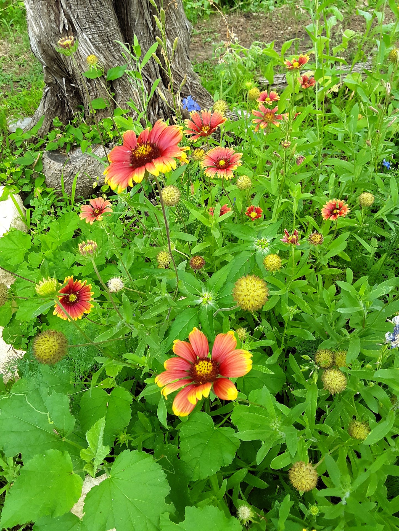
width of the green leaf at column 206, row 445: 2 in
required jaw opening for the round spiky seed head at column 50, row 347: 1 in
